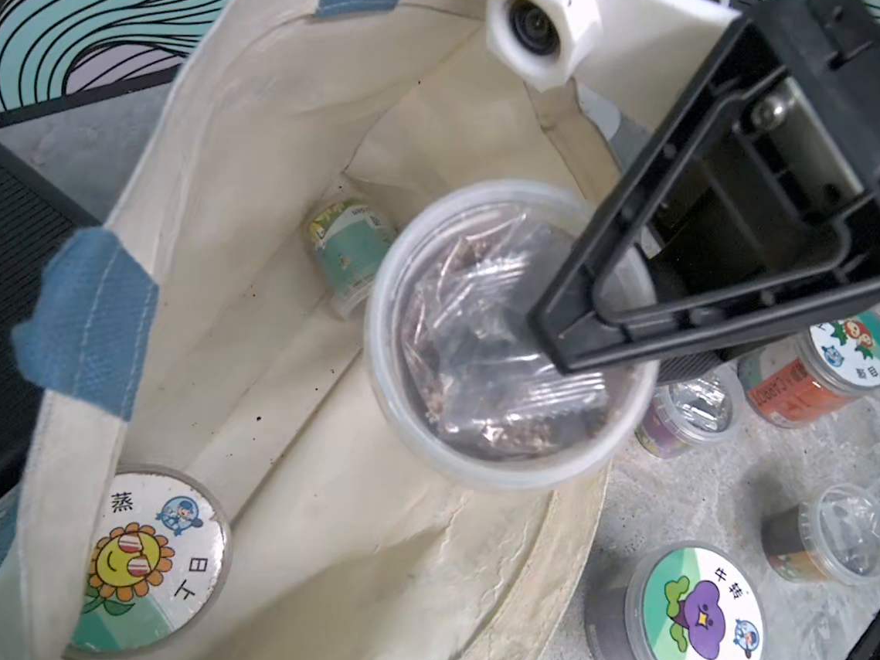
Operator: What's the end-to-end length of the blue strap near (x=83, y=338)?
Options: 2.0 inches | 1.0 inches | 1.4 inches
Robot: 1.4 inches
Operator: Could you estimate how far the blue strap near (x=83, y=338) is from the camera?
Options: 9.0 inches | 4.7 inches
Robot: 4.7 inches
